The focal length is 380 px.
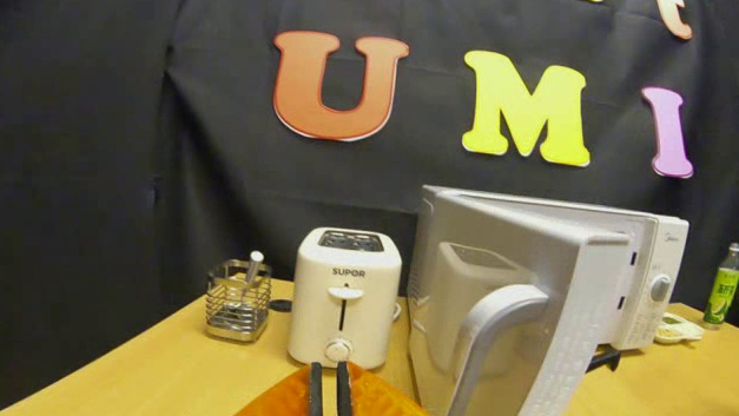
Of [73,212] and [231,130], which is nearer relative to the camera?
[73,212]

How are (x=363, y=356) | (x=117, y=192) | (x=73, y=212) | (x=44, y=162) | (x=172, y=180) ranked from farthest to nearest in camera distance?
(x=172, y=180), (x=117, y=192), (x=73, y=212), (x=44, y=162), (x=363, y=356)

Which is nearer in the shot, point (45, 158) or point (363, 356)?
point (363, 356)

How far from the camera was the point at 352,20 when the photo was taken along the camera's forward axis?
83.0 centimetres

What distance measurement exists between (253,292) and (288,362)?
0.365 feet

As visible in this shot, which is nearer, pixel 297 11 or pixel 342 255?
pixel 342 255

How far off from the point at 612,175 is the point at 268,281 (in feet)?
2.876

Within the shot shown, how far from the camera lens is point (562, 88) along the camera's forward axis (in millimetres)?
852

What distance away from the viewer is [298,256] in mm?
410

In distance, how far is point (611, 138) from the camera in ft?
2.763

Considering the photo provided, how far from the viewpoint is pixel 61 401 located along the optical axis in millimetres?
217

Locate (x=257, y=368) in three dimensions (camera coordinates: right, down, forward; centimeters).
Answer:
(-12.5, 21.0, 38.4)

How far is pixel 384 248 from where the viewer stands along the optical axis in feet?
1.575

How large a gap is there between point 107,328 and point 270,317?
495 millimetres

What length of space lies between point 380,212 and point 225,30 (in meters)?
0.649

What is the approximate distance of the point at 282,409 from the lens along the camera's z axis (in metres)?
0.104

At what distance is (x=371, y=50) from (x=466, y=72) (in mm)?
237

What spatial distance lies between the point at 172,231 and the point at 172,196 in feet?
0.322

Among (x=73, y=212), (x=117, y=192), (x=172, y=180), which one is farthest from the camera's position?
(x=172, y=180)

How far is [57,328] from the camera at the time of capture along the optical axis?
1.807ft

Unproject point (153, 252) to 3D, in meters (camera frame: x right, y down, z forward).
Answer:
(-0.528, 0.127, 0.814)

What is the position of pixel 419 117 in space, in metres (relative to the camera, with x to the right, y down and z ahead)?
(0.117, -0.237, 0.843)

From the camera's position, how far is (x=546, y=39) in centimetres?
85.2
